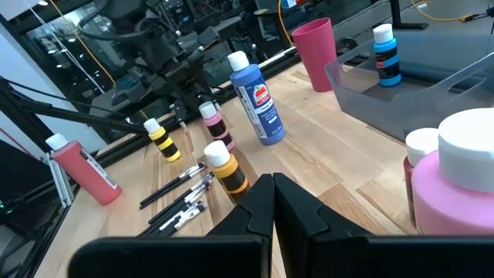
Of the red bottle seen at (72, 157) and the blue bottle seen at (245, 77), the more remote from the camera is the red bottle.
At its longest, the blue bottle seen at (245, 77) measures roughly 16.7 cm.
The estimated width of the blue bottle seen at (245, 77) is 4.6 cm.
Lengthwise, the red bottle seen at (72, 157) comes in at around 16.5 cm.
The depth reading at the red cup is 46.1 cm.
